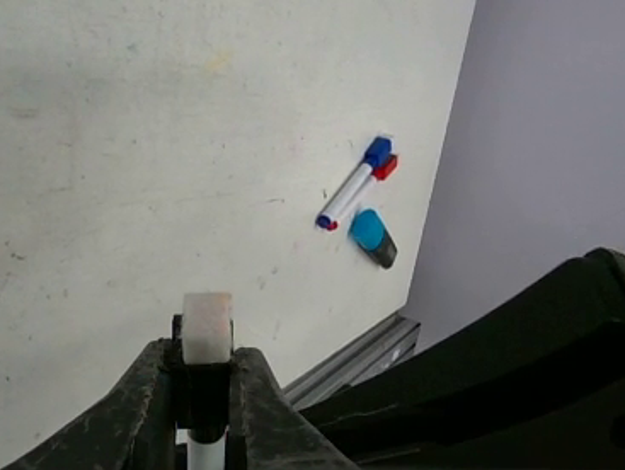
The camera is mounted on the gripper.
Q: How far does the spot at pixel (297, 419) lie from the point of view of this shot?
A) 9.8cm B) 5.2cm C) 18.6cm
A: A) 9.8cm
Q: What's the distance from my viewpoint to the spot at pixel (498, 215)?
A) 19.9cm B) 75.3cm C) 38.7cm D) 146.6cm
A: B) 75.3cm
Q: What distance is there between the spot at pixel (341, 80) and the spot at pixel (498, 215)?
A) 65.3cm B) 120.7cm C) 19.1cm D) 35.3cm
A: D) 35.3cm
Q: Give me the difference in range between the spot at pixel (341, 80) and the spot at pixel (171, 87), the first being farther.
A) 26.3cm B) 16.0cm C) 43.0cm D) 9.8cm
A: B) 16.0cm
Q: How much depth separates the spot at pixel (86, 293) from the spot at pixel (322, 74)?
A) 7.1cm B) 31.1cm C) 14.9cm
A: C) 14.9cm
Q: The spot at pixel (419, 174) — depth?
A) 67.9cm B) 33.3cm C) 138.7cm
A: A) 67.9cm
Q: From the spot at pixel (322, 74), how far is the spot at pixel (297, 419)?
A) 17.2cm B) 35.6cm
A: B) 35.6cm
